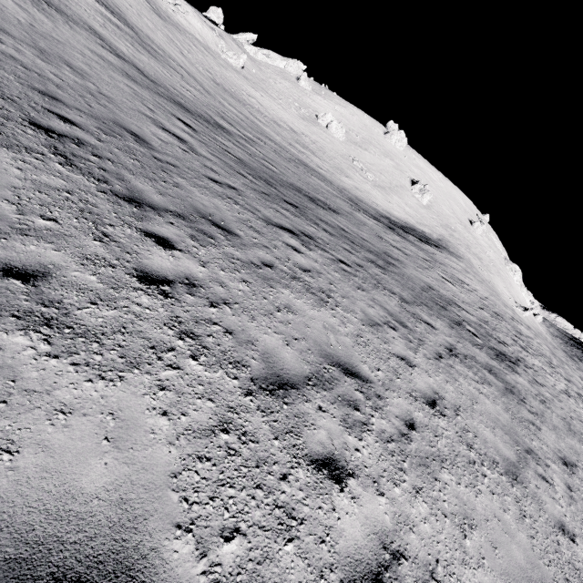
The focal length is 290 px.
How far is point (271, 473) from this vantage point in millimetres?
2967

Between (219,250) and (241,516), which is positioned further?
(219,250)

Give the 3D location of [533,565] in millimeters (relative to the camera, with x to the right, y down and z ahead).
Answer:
(3601, 4075, 4340)

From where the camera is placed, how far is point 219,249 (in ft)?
18.7

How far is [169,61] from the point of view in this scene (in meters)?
24.5

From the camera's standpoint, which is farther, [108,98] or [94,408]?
[108,98]

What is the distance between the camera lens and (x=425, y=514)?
3.80m

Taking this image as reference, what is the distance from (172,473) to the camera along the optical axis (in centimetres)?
246

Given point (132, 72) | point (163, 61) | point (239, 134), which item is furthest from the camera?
point (163, 61)

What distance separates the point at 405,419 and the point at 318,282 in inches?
140

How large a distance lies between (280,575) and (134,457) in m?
1.54

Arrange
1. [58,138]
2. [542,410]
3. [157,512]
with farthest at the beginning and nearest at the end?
[542,410] > [58,138] > [157,512]

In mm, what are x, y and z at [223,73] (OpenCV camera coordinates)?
(-9996, -32136, 42938)

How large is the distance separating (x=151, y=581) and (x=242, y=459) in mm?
1084

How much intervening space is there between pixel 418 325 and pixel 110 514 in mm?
9212

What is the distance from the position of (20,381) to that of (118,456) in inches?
38.2

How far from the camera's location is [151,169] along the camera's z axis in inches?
266

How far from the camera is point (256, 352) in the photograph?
410 centimetres

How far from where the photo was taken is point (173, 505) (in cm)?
230

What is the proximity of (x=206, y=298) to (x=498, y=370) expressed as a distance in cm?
1186

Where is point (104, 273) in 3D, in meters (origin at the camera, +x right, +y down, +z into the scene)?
(-2.30, -0.22, 3.58)

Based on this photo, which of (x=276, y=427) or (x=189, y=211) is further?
(x=189, y=211)

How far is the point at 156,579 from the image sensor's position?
1957 mm
